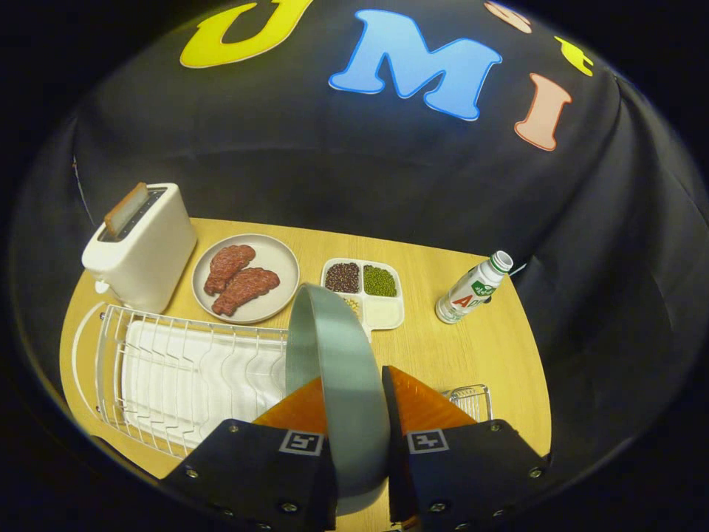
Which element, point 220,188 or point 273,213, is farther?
point 273,213

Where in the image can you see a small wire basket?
(469, 400)

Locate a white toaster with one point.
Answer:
(141, 247)

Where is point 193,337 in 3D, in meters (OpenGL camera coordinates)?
(-0.258, -0.125, -0.307)

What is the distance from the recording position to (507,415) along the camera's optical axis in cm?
31.4

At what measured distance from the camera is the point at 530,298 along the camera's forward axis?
0.746 metres

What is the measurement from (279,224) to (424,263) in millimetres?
394

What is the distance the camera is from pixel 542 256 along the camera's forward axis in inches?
27.09

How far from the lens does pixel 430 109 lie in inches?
15.76

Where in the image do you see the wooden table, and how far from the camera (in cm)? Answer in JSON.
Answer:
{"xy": [458, 354], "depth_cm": 40.2}

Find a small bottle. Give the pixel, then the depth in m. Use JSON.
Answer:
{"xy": [473, 287], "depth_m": 0.362}

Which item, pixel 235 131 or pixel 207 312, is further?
pixel 235 131

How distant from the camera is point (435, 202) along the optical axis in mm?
612

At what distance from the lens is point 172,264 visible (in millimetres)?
342

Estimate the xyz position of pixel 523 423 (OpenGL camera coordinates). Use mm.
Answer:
(346, -371, -298)

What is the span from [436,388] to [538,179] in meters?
0.705

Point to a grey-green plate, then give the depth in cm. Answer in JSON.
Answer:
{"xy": [331, 354], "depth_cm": 9.5}

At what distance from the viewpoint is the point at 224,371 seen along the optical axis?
0.288 meters

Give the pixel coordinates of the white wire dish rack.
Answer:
(185, 377)

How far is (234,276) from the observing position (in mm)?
392

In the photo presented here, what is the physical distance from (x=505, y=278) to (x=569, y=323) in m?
0.409

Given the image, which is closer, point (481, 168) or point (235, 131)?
point (235, 131)

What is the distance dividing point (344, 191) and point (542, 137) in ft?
1.932
